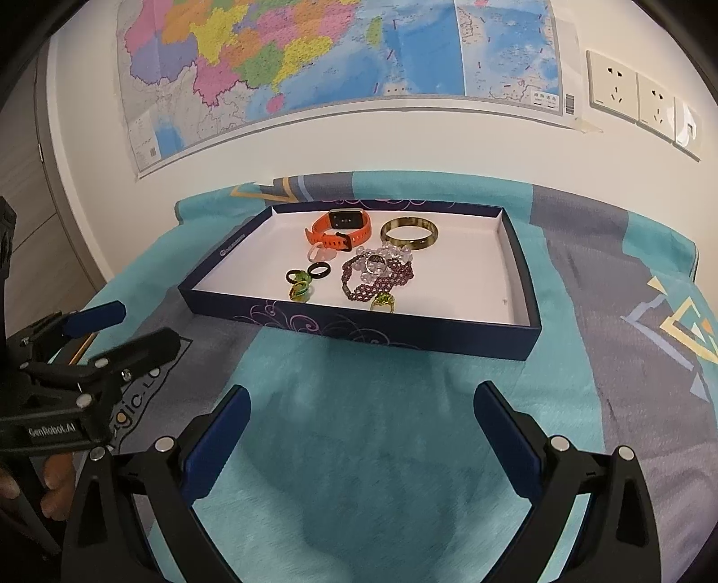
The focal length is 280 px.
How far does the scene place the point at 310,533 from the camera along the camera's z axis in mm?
100

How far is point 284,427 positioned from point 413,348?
0.314 feet

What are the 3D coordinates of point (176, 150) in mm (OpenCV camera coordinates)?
(-400, -347, 423)

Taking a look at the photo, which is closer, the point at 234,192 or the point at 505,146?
the point at 505,146

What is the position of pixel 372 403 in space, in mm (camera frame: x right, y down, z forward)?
(7, 54, 154)

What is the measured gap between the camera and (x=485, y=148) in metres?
0.291

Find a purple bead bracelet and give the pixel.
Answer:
(381, 288)

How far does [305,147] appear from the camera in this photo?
14.51 inches

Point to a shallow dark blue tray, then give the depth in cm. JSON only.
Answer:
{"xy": [359, 332], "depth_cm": 18.1}

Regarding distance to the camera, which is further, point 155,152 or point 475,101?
point 155,152

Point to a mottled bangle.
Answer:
[409,234]

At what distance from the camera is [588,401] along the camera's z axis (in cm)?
12.3

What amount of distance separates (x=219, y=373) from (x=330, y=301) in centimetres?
10.6

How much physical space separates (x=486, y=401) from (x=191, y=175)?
640 mm

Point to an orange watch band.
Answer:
[339, 229]

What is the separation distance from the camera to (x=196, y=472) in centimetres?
5.9

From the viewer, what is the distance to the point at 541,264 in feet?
0.746

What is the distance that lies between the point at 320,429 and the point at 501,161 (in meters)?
0.372

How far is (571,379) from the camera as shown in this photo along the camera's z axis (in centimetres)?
13.8

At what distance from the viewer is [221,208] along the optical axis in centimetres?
46.1

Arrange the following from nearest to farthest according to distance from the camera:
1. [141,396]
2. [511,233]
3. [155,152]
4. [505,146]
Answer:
[141,396]
[511,233]
[505,146]
[155,152]
